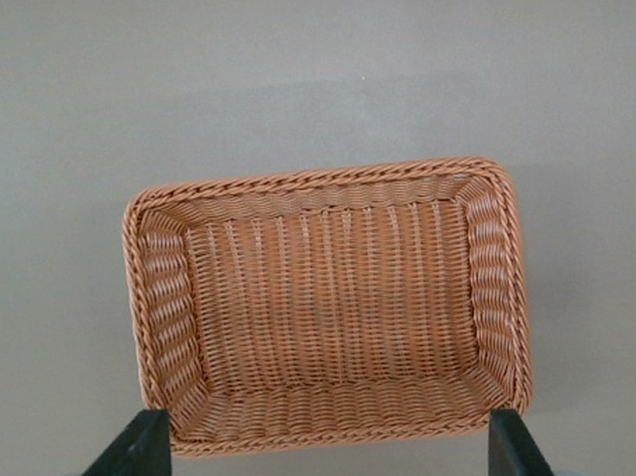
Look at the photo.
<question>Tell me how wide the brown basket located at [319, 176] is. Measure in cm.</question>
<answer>23.8</answer>
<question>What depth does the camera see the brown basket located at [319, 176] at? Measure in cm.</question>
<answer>46.5</answer>
